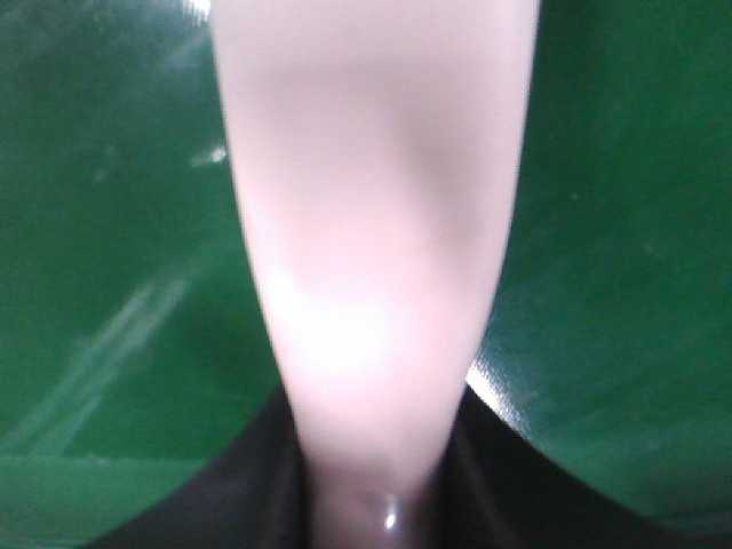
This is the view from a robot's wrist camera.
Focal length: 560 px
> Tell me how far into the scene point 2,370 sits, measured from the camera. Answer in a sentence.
From the viewpoint of this photo, point 2,370 is 16.6 centimetres away.
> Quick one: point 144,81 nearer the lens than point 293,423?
no
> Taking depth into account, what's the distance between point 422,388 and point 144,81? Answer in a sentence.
The distance from point 422,388 to point 144,81 is 9.3 centimetres.
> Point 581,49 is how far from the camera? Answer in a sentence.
Measured from the camera, point 581,49 is 12.3 centimetres away.
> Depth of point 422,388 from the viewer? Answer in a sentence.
From the viewpoint of this photo, point 422,388 is 8.7 centimetres away.
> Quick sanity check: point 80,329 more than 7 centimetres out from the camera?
yes
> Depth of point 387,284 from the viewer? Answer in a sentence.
From the viewpoint of this photo, point 387,284 is 8.1 centimetres away.
